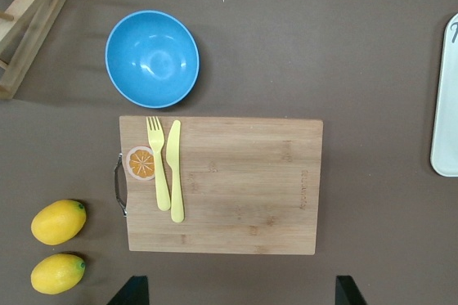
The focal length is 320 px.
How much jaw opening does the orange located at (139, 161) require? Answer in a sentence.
The physical width of the orange located at (139, 161) comes out to 4.5 centimeters.
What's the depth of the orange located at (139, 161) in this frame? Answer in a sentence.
The orange located at (139, 161) has a depth from the camera of 52.0 centimeters.
